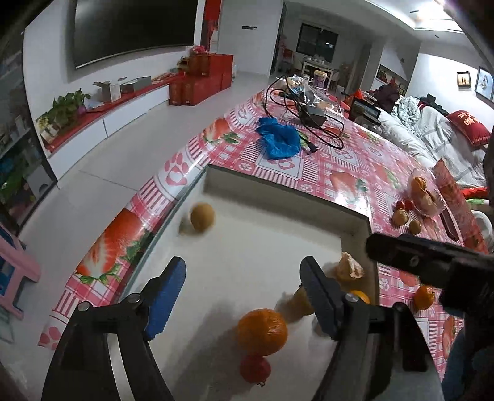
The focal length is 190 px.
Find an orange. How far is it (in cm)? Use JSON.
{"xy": [261, 330], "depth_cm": 10.7}
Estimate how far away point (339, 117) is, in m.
0.534
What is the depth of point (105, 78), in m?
1.015
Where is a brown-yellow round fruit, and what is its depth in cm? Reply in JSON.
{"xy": [203, 212], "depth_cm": 17.9}
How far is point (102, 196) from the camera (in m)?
0.868
